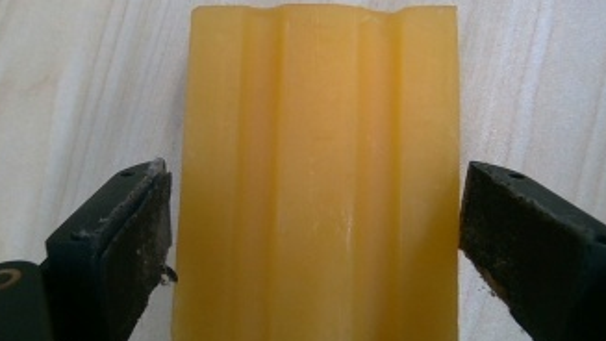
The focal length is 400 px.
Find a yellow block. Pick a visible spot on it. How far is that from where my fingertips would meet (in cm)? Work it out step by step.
Where the fingertips would meet: pixel (314, 186), depth ≈ 11.4 cm
Yellow block: pixel (315, 295), depth ≈ 9.8 cm
Forward = object depth - fingertip depth = 9.8 - 11.4 = -1.6 cm
Right of the fingertips ≈ -0.1 cm
Down from the fingertips ≈ 2.6 cm
Total distance = √(forward² + right² + down²) = √((-1.6)² + (-0.1)² + 2.6²) = 3.1 cm
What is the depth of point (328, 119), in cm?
10.3
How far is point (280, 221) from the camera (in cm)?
10.1
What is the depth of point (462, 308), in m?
0.12
